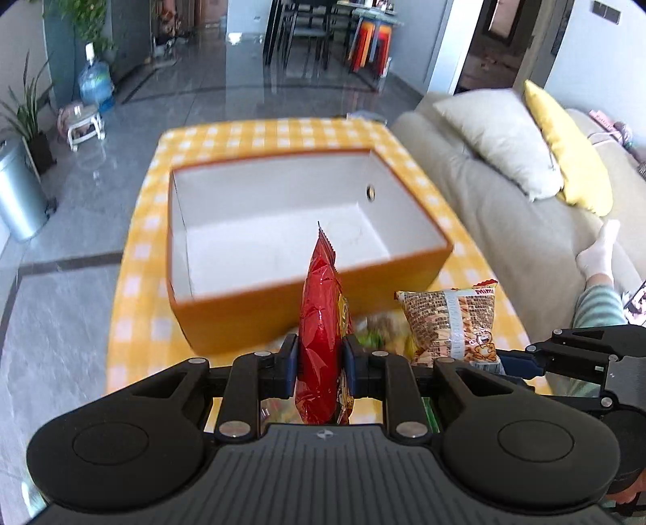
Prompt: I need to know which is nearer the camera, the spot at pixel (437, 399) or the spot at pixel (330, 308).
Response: spot at pixel (437, 399)

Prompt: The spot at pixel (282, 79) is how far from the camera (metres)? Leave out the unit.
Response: 2.102

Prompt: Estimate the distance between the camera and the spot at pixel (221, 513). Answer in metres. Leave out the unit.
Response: 0.036

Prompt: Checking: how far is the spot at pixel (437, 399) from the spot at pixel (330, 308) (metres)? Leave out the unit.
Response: 0.062

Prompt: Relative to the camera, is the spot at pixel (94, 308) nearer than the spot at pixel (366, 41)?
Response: yes

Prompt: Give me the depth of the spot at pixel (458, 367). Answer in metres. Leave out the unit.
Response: 0.089

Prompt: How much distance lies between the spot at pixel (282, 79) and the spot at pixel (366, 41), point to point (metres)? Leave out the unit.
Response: 0.830

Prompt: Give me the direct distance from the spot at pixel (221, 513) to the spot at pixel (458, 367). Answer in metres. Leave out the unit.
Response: 0.082

